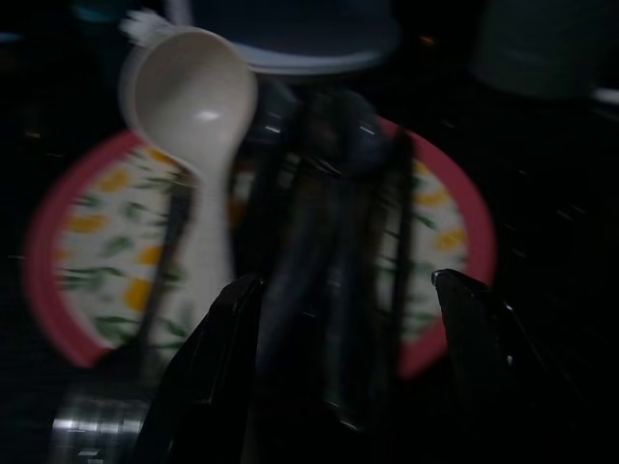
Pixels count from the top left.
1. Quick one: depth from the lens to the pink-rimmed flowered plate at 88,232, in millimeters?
201 millimeters from the camera.
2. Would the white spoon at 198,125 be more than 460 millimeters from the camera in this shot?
no
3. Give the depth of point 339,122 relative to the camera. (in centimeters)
Roughly 23.7 centimeters from the viewpoint.
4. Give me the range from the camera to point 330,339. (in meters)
Around 0.162 meters.
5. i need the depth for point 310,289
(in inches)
It's 6.9 inches away.
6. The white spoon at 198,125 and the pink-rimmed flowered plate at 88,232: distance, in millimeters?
Straight line: 84 millimeters.
